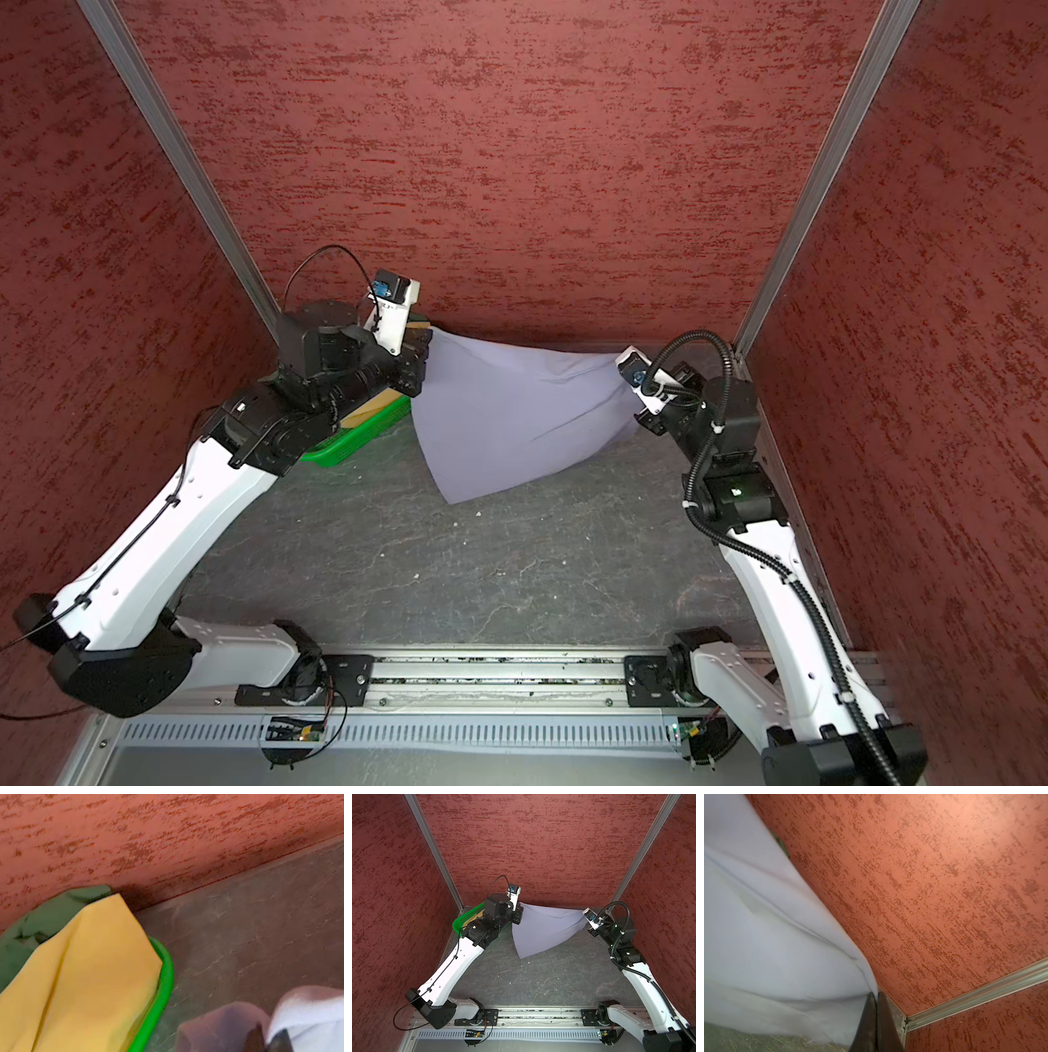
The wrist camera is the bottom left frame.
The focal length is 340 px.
1. What is the direct line distance between the dark green skirt at pixel column 46, row 914 and the mustard-yellow skirt at pixel column 46, row 1024?
145 mm
2. Depth of the dark green skirt at pixel column 46, row 914 from the viewer?
566 mm
3. Tell me: the mustard-yellow skirt at pixel column 46, row 1024 or the spot at pixel column 167, row 898, which is nearer the camera?
The mustard-yellow skirt at pixel column 46, row 1024
4. Would you say the spot at pixel column 136, row 854 lies more than 1300 mm from where the camera is? True or false?
False
5. Find the distance between the spot at pixel column 180, row 950 and the camera.
604 mm
6. Based on this photo, what's the distance between the spot at pixel column 263, row 918 and the spot at pixel column 180, row 950?
147 mm
7. How distant is the spot at pixel column 167, row 898 from the spot at pixel column 71, row 871?
177 mm
8. From this vantage point, how far off is the spot at pixel column 263, row 918?
590 mm
